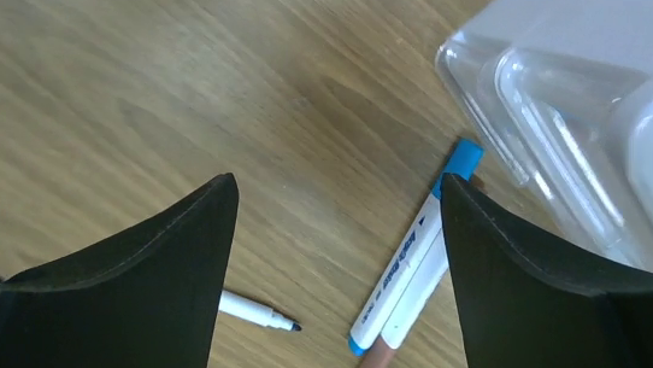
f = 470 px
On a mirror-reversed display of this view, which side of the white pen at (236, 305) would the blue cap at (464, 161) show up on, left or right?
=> left
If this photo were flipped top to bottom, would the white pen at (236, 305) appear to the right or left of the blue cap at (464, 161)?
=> left
